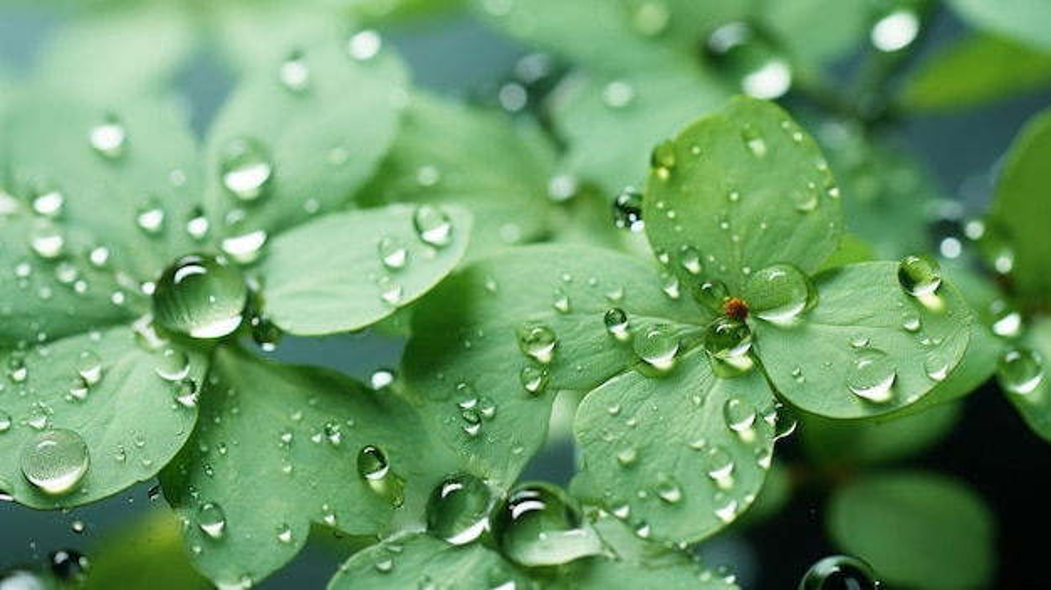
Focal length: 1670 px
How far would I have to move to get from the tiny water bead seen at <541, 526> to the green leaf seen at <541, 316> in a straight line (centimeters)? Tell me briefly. My estimate is 0.9 cm.
